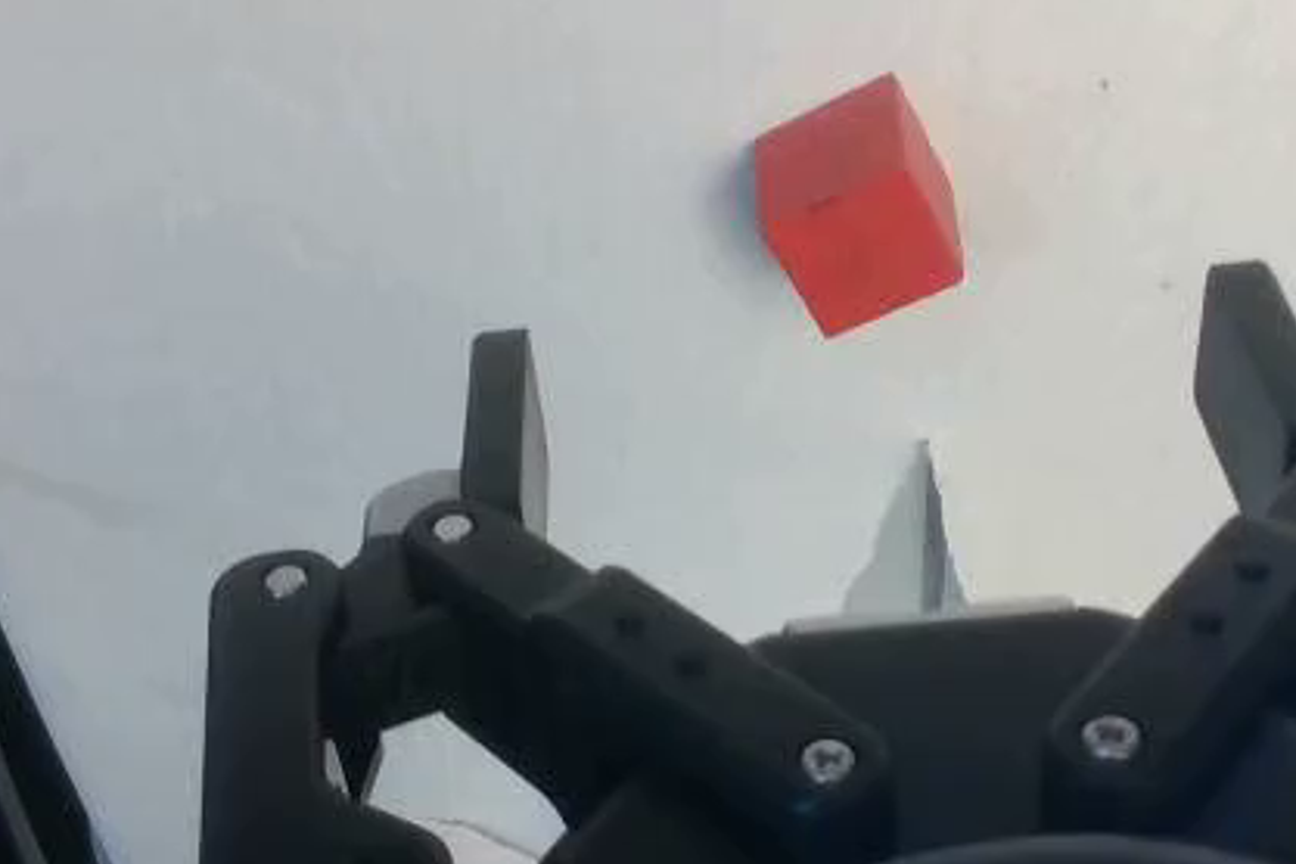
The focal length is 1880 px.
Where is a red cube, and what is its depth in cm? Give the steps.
Pixel: (856, 203)
Endpoints: (808, 112), (904, 304)
Size in pixels = sqrt((904 - 808)^2 + (304 - 112)^2) = 215 px
True size: about 6.8 cm
Distance = focal length * true size / size in pixels = 1880 * 6.8 / 215 = 59.5 cm
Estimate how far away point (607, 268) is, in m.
0.647
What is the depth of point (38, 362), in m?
0.687
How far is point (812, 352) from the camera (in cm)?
67.0
